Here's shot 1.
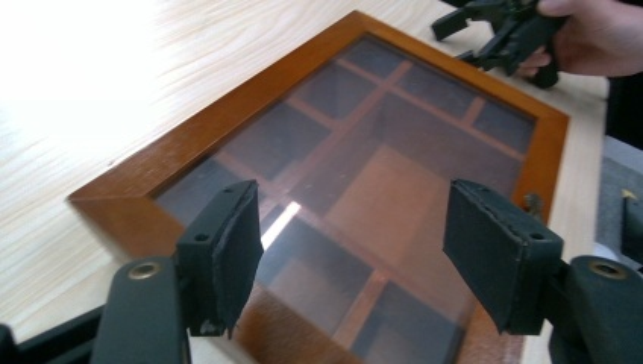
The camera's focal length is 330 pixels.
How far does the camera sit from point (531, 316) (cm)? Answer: 7.2 centimeters
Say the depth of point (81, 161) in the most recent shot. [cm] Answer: 22.1 centimeters
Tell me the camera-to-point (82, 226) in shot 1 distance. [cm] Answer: 19.6 centimeters
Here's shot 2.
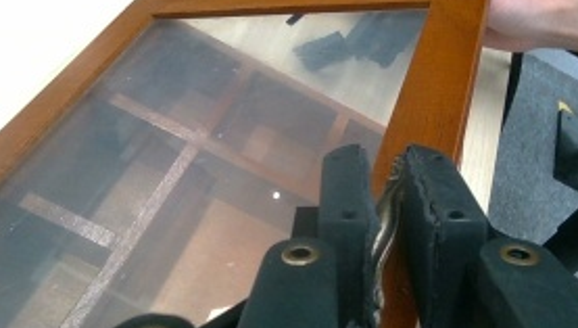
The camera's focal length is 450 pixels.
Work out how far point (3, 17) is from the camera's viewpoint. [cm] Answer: 30.9 centimeters
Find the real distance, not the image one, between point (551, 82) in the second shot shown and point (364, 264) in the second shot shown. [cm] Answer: 184.6 centimeters
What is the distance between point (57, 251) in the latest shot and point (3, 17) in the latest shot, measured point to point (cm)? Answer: 19.1 centimeters
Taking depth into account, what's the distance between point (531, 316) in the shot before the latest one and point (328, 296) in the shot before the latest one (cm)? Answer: 8.4 centimeters
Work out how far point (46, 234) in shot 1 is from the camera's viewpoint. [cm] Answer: 19.0 centimeters
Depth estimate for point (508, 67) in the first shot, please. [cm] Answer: 31.6 centimeters
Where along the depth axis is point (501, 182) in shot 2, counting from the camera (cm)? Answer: 130.4 centimeters
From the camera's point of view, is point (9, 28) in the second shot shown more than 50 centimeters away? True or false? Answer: false
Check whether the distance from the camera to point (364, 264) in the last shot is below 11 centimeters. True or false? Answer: true
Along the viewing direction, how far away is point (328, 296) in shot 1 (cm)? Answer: 14.2 centimeters
